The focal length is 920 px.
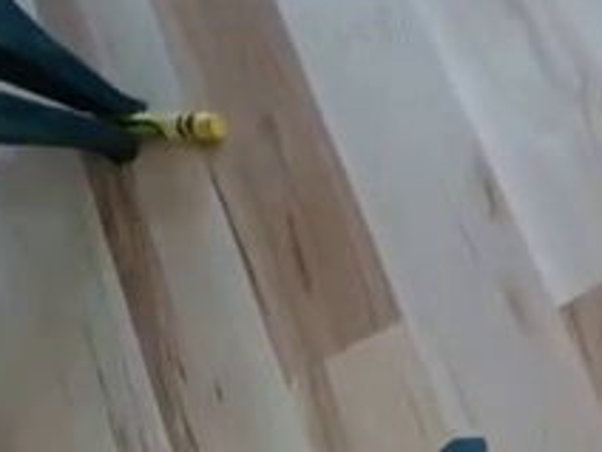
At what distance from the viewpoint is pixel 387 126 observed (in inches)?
12.09

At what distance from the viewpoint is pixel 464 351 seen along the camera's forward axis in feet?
0.893

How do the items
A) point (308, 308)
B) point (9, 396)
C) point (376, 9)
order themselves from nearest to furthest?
point (308, 308), point (376, 9), point (9, 396)

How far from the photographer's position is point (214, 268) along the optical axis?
12.69 inches

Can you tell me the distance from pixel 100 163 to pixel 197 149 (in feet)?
0.128

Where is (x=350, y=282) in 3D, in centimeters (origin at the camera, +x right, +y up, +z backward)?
(1.6, -1.8, -29.7)

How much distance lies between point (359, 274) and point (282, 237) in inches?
1.23

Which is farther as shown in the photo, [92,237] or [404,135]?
[92,237]

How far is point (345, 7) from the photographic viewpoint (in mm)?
328

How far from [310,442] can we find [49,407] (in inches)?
3.88

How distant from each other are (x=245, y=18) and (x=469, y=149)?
0.101m

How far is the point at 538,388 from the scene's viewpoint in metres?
0.258

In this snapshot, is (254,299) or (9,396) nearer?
(254,299)

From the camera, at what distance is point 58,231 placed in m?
0.358

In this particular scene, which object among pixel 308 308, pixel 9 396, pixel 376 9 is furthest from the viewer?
pixel 9 396

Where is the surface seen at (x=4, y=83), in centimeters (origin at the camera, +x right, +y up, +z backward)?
(-8.9, 4.3, -33.1)

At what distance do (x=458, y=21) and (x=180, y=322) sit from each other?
0.441ft

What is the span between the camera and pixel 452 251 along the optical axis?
283 mm

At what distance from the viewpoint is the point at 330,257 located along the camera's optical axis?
303 millimetres

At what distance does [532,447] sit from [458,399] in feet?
0.089

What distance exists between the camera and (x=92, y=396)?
13.01 inches

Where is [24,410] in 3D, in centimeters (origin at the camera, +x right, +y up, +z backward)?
(-9.1, -6.4, -34.2)

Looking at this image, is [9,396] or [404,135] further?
[9,396]
